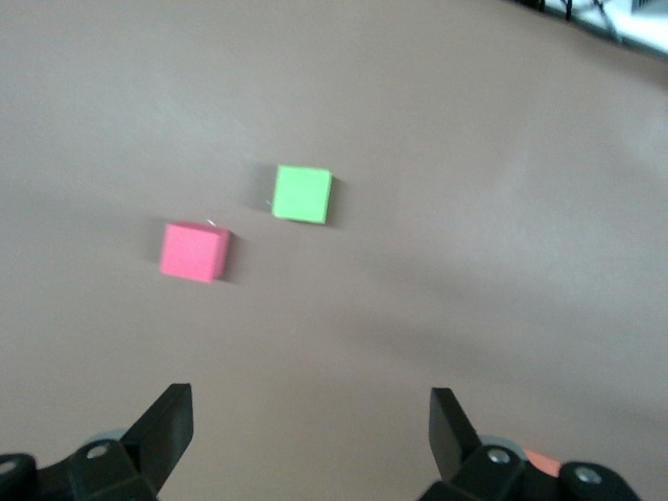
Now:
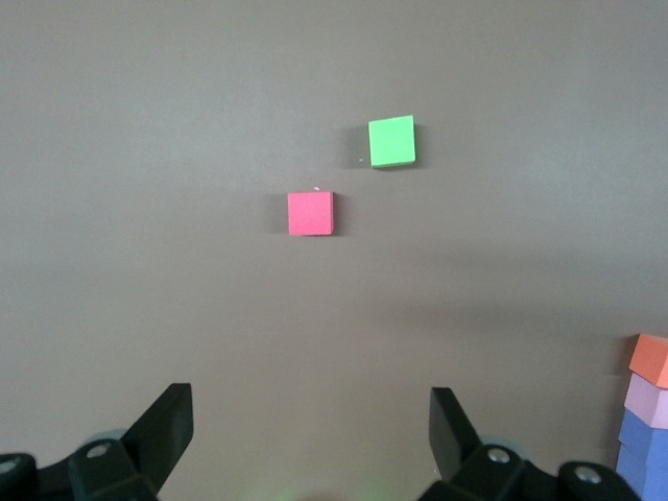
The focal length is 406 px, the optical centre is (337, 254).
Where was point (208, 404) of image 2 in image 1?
[26, 445]
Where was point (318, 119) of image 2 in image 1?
[228, 145]
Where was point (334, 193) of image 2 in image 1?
[229, 231]
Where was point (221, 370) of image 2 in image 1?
[53, 406]
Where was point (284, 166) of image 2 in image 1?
[177, 188]
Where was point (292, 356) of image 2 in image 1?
[144, 405]
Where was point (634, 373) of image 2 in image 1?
hidden
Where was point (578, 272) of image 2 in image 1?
[474, 372]
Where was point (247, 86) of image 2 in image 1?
[152, 85]
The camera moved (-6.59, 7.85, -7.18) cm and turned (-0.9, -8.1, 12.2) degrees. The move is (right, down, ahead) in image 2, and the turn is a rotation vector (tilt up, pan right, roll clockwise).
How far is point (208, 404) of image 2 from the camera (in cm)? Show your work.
In image 1: (26, 445)
Lens distortion: small
Without the rotation = (26, 445) rotated by (0.9, 8.1, -12.2) degrees = (151, 472)
Parallax in y = 472 - 404 = 68 px
Pixels from centre = 472 - 254 = 218 px
Depth = (focal length × move down - pixels from centre × move ahead) / parallax = (406 × 7.85 - 218 × (-7.18)) / 68 = (3187.1 - (-1565.24)) / 68 = 4752.34 / 68 = 69.9 cm
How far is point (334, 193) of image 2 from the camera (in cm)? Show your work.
In image 1: (229, 231)
Lens distortion: small
Without the rotation = (229, 231) rotated by (0.9, 8.1, -12.2) degrees = (285, 242)
Parallax in x = 285 - 334 = -49 px
Pixels from centre = 285 - 337 = -52 px
Depth = (focal length × move right - pixels from centre × move ahead) / parallax = (406 × (-6.59) - (-52) × (-7.18)) / (-49) = (-2675.54 - 373.36) / (-49) = -3048.9 / (-49) = 62.2 cm
